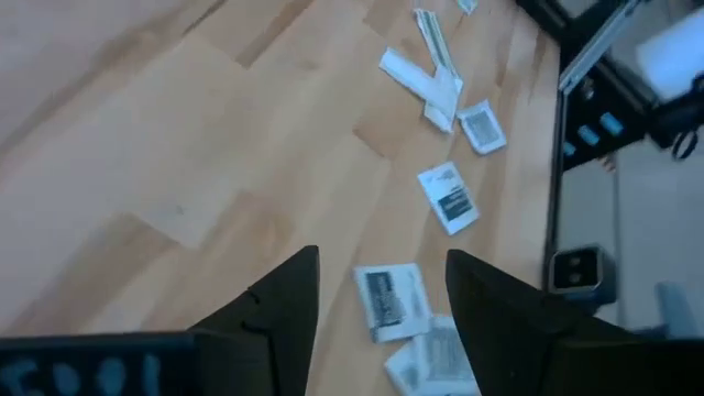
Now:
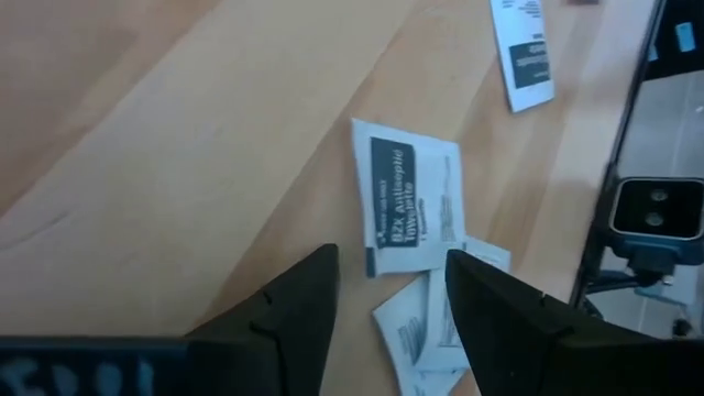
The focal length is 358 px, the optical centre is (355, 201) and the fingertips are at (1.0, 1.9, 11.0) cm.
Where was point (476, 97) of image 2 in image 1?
[422, 234]
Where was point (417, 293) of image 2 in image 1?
[408, 350]
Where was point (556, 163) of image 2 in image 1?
[496, 255]
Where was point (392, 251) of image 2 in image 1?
[386, 328]
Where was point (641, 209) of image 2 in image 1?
[567, 272]
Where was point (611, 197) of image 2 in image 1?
[547, 267]
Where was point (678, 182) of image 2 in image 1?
[583, 249]
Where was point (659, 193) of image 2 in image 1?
[575, 259]
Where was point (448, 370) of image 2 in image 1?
[442, 394]
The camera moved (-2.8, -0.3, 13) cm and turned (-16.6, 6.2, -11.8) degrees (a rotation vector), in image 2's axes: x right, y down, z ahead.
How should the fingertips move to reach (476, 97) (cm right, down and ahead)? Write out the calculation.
In image 1: (422, 234)
Lens distortion: small
Without the rotation = (422, 234) rotated by (16.6, -6.2, 11.8) degrees = (386, 139)
Disparity in x = 386 - 476 = -90 px
Pixels from centre = 386 - 355 = 31 px
Depth = (focal length * move right - pixels from centre * move ahead) / disparity = (358 * (-2.8) - 31 * 13) / (-90) = (-1002.4 - 403) / (-90) = -1405.4 / (-90) = 15.6 cm
Right of the camera = (x - centre x) * depth / focal length = (476 - 355) * 15.6 / 358 = 5.3 cm
Down from the camera = (y - centre y) * depth / focal length = (97 - 201) * 15.6 / 358 = -4.5 cm
From the fingertips = (right, down, depth) - fingertips = (5.3, -4.5, 15.6) - (1.0, 1.9, 11.0) = (4.3, -6.4, 4.6) cm
Between the fingers? no
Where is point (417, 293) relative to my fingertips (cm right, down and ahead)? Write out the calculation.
In image 1: (408, 350)
Lens distortion: small
Without the rotation = (408, 350) rotated by (16.6, -6.2, 11.8) degrees = (348, 242)
Disparity in x = 348 - 417 = -69 px
Pixels from centre = 348 - 355 = -7 px
Depth = (focal length * move right - pixels from centre * move ahead) / disparity = (358 * (-2.8) - (-7) * 13) / (-69) = (-1002.4 - (-91)) / (-69) = -911.4 / (-69) = 13.2 cm
Right of the camera = (x - centre x) * depth / focal length = (417 - 355) * 13.2 / 358 = 2.3 cm
Down from the camera = (y - centre y) * depth / focal length = (293 - 201) * 13.2 / 358 = 3.4 cm
From the fingertips = (right, down, depth) - fingertips = (2.3, 3.4, 13.2) - (1.0, 1.9, 11.0) = (1.3, 1.5, 2.2) cm
Between the fingers? no
